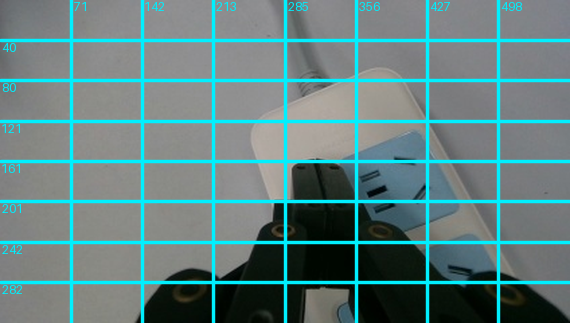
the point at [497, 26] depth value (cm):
14.6
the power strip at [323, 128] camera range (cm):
12.2
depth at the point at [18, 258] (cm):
17.4
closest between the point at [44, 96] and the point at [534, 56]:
point at [534, 56]
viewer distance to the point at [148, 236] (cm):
15.8
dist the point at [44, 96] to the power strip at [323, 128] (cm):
20.5
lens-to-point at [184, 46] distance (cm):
18.7
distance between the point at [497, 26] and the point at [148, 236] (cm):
21.2
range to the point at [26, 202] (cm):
18.4
